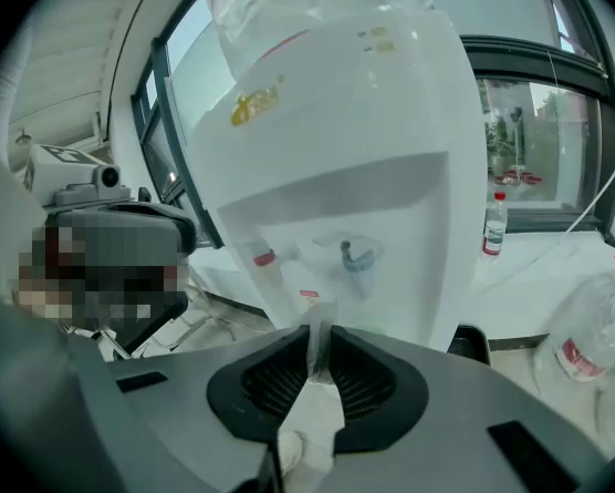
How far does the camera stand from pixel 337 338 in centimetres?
8.9

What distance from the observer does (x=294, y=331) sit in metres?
0.101

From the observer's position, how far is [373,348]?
0.223 feet

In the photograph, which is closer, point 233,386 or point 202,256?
point 233,386

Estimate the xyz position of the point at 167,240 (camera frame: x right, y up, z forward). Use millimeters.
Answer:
(-73, 3, 74)

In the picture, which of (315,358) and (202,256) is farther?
(202,256)

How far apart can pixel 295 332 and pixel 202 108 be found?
1.432m

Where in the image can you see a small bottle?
(496,226)

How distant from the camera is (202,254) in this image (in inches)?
55.64

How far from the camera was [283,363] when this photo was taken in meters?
0.073

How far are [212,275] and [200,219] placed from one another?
543 mm

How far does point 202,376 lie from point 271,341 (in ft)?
0.137

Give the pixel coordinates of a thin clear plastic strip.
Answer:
(319, 332)

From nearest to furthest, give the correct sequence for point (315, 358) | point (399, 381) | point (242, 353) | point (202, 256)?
point (399, 381) → point (242, 353) → point (315, 358) → point (202, 256)

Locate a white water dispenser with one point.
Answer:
[351,147]

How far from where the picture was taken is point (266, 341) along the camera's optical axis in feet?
0.273

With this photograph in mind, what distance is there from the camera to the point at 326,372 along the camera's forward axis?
0.097 m

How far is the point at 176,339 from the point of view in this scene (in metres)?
0.908

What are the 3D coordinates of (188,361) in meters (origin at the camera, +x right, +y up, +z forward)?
(-0.049, -0.047, 0.053)

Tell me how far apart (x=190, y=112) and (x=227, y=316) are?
152.3cm
